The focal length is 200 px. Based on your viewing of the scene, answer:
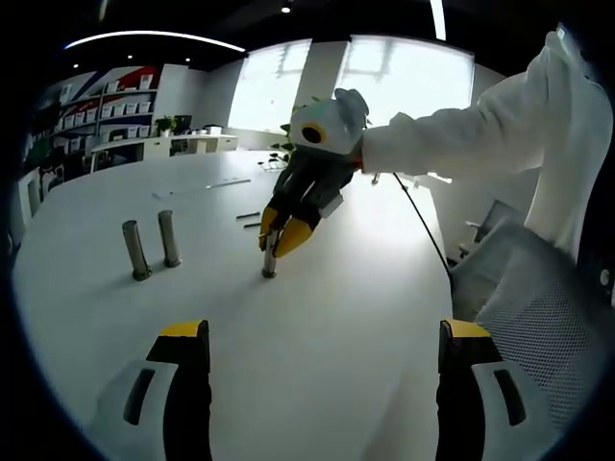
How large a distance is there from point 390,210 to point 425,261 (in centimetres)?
29.3

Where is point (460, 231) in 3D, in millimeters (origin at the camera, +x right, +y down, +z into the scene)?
(1733, -34, 2085)

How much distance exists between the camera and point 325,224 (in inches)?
16.11

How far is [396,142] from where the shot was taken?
9.30 inches

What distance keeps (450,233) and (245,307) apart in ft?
8.52

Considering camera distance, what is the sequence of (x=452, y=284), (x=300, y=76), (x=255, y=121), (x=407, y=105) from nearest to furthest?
1. (x=452, y=284)
2. (x=407, y=105)
3. (x=300, y=76)
4. (x=255, y=121)

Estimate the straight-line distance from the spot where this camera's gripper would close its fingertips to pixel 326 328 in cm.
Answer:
7.6

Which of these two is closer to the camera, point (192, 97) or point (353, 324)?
point (353, 324)

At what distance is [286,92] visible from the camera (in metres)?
2.80

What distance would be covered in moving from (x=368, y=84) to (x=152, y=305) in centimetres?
301.3

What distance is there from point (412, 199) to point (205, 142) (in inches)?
134.93

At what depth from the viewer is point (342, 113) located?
0.589ft

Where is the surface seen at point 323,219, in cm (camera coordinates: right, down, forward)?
(0.6, -3.2, 42.7)

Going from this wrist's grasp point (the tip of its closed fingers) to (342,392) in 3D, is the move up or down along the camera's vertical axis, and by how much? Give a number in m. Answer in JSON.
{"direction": "down", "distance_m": 0.067}

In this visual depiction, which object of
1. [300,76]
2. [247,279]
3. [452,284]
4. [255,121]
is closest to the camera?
[247,279]

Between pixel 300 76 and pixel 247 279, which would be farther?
pixel 300 76

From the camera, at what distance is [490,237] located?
10.76 inches

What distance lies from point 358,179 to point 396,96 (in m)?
1.94

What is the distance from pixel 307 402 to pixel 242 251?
20.6 centimetres

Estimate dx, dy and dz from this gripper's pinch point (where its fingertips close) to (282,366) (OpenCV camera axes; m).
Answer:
(-0.034, 0.048, 0.022)

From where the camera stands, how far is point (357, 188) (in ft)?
2.65

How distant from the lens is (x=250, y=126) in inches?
131.90

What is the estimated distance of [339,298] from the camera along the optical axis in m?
0.23

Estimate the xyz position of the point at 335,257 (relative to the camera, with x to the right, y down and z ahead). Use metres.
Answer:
(0.024, 0.035, 0.306)

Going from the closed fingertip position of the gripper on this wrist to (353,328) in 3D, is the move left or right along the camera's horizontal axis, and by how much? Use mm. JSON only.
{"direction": "right", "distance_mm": 30}

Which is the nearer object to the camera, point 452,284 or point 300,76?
point 452,284

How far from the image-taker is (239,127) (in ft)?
11.39
